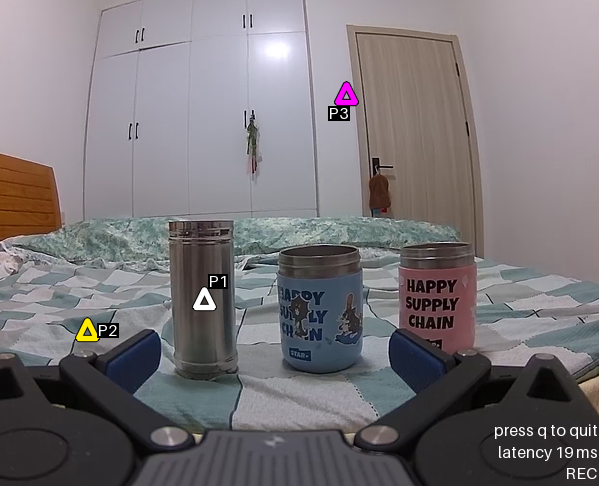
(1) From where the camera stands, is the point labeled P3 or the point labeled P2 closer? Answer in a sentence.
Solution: The point labeled P3 and the point labeled P2 differ in depth, and the closer of them is the point labeled P2.
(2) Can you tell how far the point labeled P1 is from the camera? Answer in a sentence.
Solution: The point labeled P1 is at a depth of 0.30 m.
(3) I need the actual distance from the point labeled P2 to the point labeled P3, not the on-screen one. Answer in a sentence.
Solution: The direct distance between the point labeled P2 and the point labeled P3 works out to 2.33 m.
